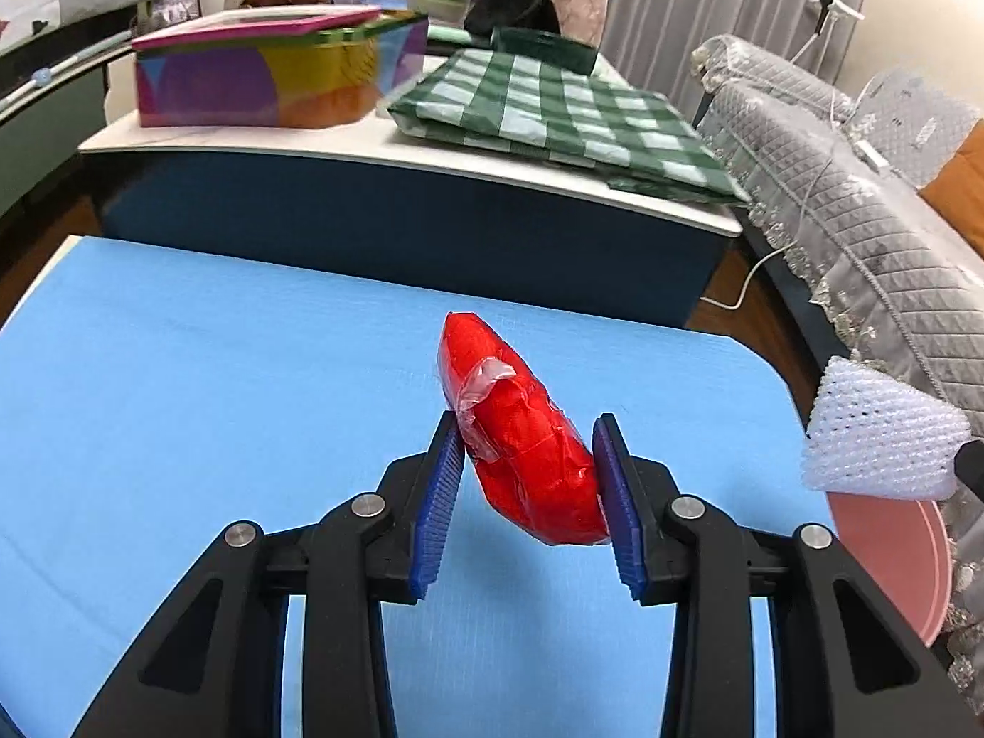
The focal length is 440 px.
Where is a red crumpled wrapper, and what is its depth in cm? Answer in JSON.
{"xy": [524, 441], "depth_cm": 10.0}
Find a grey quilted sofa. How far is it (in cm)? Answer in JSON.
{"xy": [886, 249], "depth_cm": 59.9}
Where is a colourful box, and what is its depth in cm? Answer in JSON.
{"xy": [261, 79], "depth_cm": 24.1}
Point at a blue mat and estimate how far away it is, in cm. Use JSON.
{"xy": [175, 384], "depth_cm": 20.8}
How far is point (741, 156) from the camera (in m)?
1.167
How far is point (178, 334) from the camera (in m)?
0.235
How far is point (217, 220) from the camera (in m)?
0.278
